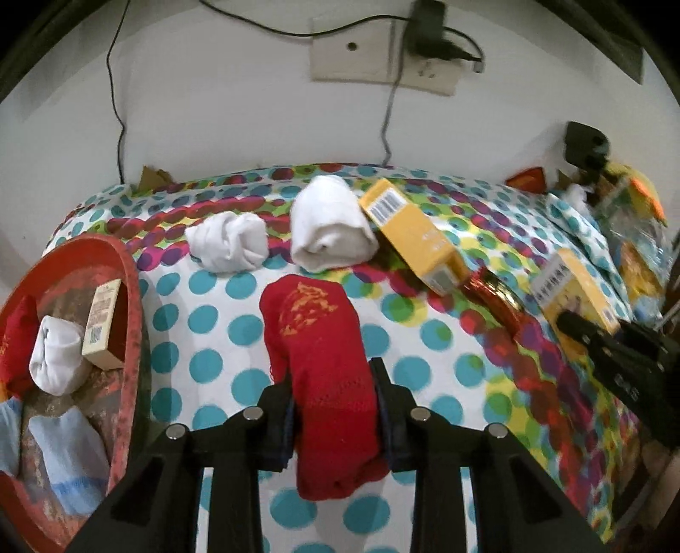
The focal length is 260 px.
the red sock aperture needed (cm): 2.9
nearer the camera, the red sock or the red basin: red sock
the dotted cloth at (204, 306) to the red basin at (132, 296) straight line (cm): 5.1
